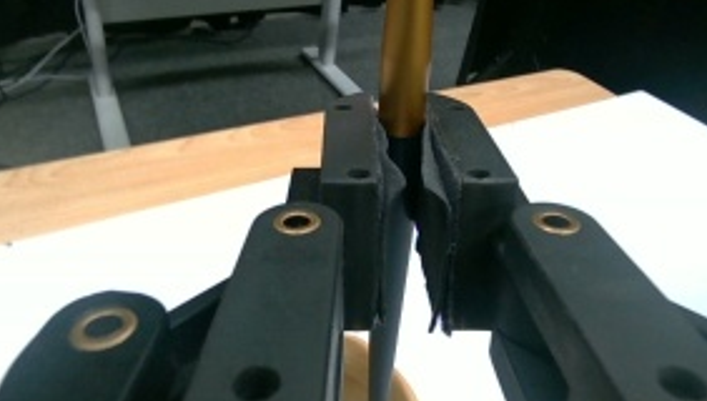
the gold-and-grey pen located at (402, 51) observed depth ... 0.1 m.
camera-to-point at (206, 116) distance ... 1.6 m.
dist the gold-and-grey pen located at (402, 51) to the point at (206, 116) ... 1.6 m.
